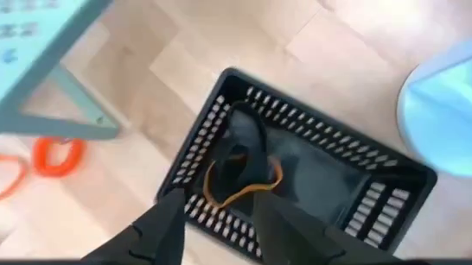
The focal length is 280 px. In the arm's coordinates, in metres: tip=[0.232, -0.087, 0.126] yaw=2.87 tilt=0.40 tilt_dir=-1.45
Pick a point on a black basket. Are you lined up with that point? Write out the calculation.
Black basket: pixel (398, 180)
Where the gripper would land: (234, 177)
Error right in the picture ≈ 0.119 m
Error up in the picture ≈ 0.001 m
Picture right, in the arm's axes = (cos(yaw), sin(yaw)) = (cos(2.87), sin(2.87)) = (-0.963, 0.268)
Picture up, in the arm's axes = (-sin(yaw), cos(yaw)) = (-0.268, -0.963)
Move = error right × picture right + error up × picture up = 0.119 × (-0.963, 0.268) + 0.001 × (-0.268, -0.963) = (-0.115, 0.031) m
New position = tip + move = (0.232, -0.087) + (-0.115, 0.031) = (0.117, -0.056) m
Distance to move = √((-0.115)² + 0.031²) = 0.119 m
Lined up (within 0.02 m)? 0.119 ≥ 0.02, so no
